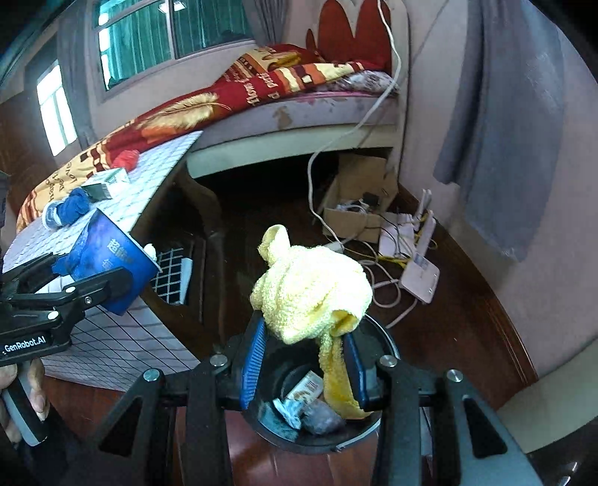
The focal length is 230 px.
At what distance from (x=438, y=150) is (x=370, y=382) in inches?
31.45

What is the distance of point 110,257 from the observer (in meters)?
0.11

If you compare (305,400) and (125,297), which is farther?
(305,400)

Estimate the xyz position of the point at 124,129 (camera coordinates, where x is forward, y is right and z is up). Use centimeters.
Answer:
(52.3, -61.8, 44.5)

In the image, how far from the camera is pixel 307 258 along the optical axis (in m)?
0.11

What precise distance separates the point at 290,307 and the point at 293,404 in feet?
1.38

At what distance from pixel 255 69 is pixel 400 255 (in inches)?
52.55

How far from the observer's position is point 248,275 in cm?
72.7

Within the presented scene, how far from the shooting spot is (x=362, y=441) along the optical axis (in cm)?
20.6

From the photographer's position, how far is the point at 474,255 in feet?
1.84

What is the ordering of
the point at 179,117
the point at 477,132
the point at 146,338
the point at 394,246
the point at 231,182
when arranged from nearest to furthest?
the point at 146,338, the point at 477,132, the point at 179,117, the point at 394,246, the point at 231,182

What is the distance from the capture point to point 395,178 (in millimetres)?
707

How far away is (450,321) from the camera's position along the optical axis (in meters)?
0.54

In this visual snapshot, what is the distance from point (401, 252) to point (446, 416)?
710 mm

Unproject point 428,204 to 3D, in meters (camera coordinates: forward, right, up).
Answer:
(0.730, 0.461, 0.193)

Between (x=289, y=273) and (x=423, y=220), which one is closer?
(x=289, y=273)

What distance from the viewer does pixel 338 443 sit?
0.683 ft

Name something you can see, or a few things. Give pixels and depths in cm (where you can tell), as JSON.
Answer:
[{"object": "trash bin", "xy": [269, 426]}, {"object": "blue cup", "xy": [120, 262], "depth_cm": 11.6}, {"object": "yellow cloth", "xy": [314, 292], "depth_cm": 9.3}, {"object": "bed", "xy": [262, 90], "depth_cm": 54.5}, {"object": "green-and-white box", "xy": [107, 183]}, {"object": "blue rolled cloth", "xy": [73, 206]}]
